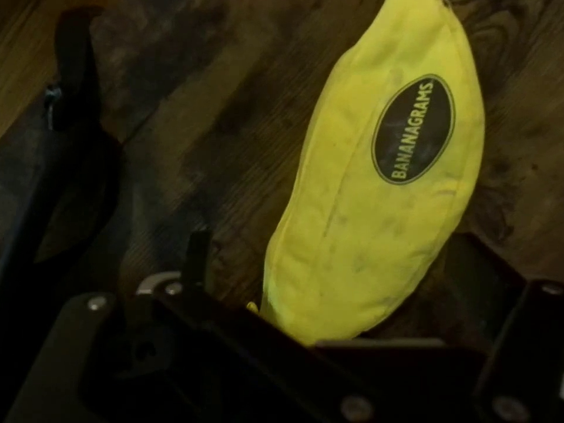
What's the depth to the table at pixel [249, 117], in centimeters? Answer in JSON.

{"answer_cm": 23.9}

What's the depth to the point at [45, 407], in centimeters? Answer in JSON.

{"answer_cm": 7.3}

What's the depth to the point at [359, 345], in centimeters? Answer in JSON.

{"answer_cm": 9.8}

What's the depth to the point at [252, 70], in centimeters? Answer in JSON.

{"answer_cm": 23.1}

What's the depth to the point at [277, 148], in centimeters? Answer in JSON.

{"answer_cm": 24.7}

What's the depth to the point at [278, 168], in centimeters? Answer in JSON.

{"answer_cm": 25.1}

